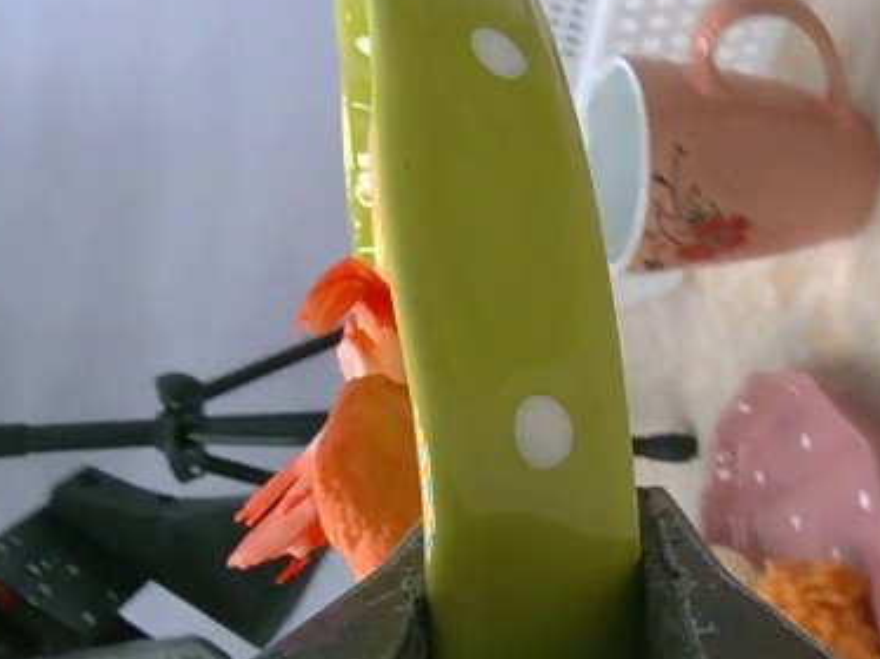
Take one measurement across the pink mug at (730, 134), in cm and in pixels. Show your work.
Actual size ≈ 9.2 cm
Edges: (705, 8), (755, 255)
Size in the image = sqrt((755 - 705)^2 + (255 - 8)^2) = 252 px
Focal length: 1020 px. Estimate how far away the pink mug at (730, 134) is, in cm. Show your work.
Distance = focal length * actual size / size in the image = 1020 * 9.2 / 252 = 37.2 cm
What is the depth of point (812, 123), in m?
0.380
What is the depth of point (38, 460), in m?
0.657
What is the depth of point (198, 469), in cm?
64.6
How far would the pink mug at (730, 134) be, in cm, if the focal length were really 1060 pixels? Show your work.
Distance = focal length * actual size / size in the image = 1060 * 9.2 / 252 = 38.7 cm
